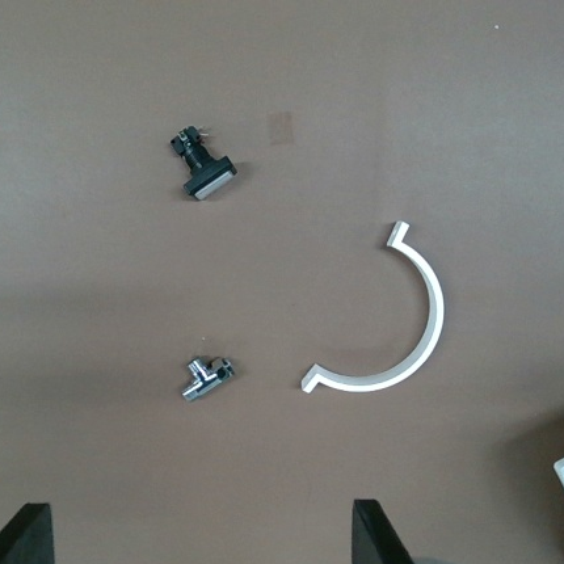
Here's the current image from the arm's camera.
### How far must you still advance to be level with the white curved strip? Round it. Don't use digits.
Fourteen inches.

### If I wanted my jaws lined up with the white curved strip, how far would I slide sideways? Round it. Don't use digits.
Four inches to the right.

